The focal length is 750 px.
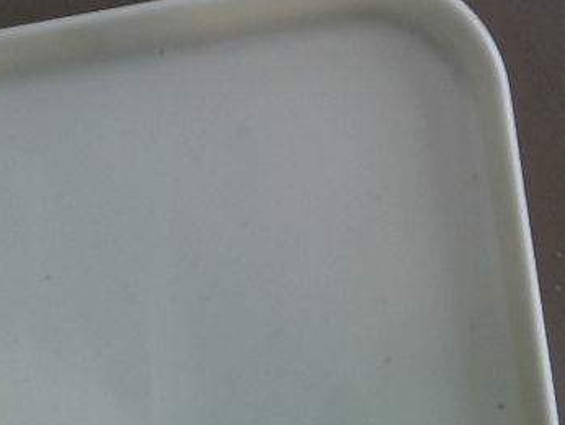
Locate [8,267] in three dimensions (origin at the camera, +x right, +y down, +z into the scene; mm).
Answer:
(-73, 14, 208)

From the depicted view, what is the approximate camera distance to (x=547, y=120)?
0.183 metres

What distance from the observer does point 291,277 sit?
195 mm

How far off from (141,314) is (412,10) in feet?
0.344

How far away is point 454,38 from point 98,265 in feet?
0.358

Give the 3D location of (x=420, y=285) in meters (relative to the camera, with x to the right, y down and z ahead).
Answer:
(0.035, 0.018, 0.190)

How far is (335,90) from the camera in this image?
0.189m

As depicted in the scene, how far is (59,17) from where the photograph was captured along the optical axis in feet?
0.660

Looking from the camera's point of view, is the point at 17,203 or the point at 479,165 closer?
the point at 479,165

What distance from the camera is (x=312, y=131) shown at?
7.51 inches

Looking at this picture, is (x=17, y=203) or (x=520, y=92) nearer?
(x=520, y=92)

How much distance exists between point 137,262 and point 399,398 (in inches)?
2.98

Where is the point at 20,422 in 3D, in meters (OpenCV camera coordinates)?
(-0.070, 0.056, 0.211)

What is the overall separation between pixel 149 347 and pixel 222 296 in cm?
2.4

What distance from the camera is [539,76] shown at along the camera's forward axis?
0.182 metres

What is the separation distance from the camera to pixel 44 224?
0.205 metres

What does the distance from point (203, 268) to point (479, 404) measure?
0.256ft

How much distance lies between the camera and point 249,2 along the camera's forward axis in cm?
19.1

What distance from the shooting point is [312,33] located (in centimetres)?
18.9

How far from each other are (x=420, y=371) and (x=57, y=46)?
0.126 m
